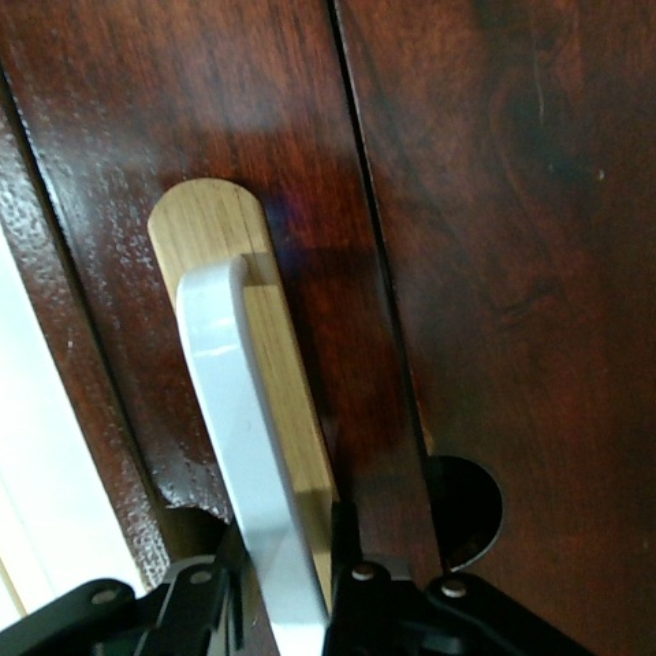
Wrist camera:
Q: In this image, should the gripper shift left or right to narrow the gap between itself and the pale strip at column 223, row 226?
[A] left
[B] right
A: A
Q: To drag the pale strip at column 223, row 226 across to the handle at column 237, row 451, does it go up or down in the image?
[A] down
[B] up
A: A
